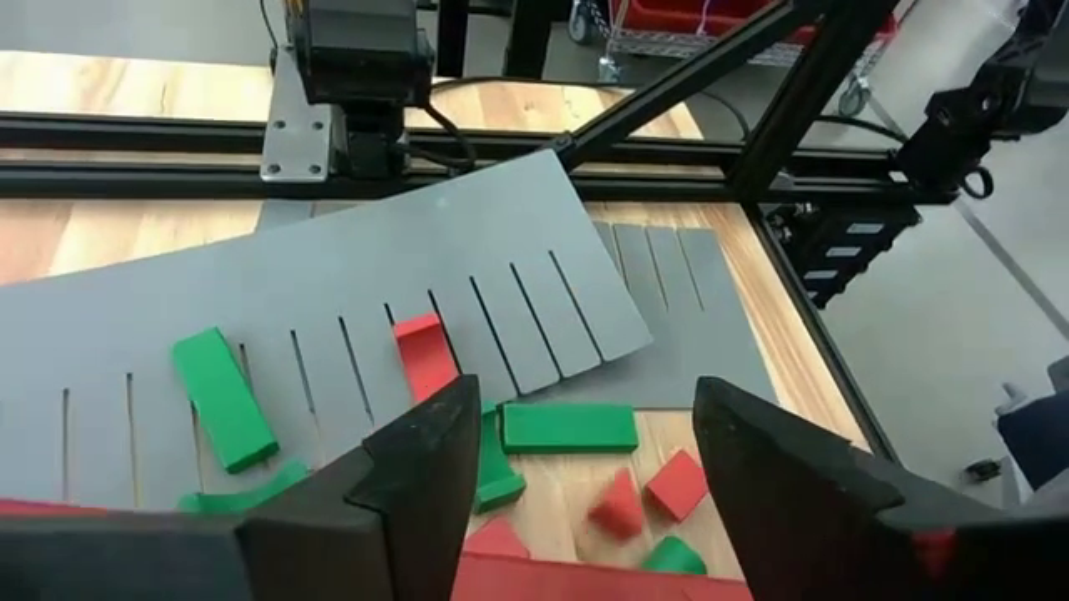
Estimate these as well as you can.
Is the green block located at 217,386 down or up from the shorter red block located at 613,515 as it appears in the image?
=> up
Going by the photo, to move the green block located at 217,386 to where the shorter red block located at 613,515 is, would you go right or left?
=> right
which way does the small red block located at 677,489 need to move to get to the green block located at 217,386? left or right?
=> left
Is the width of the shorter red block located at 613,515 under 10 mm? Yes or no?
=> no
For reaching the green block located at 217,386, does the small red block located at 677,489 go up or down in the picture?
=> up
